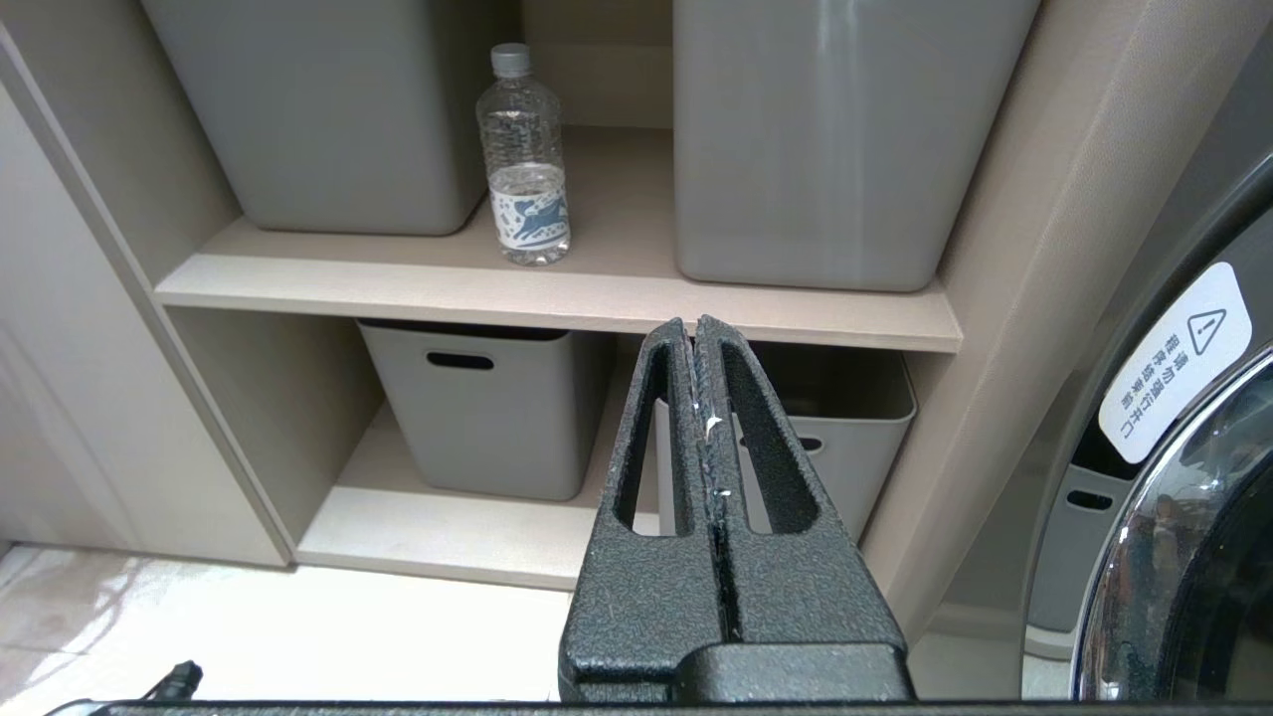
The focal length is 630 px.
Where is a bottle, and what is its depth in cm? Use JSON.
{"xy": [519, 107], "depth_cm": 51.9}
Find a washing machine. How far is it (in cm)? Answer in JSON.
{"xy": [1147, 460], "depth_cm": 29.2}
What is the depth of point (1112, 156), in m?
0.37
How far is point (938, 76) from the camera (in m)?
0.43
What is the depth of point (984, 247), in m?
0.49
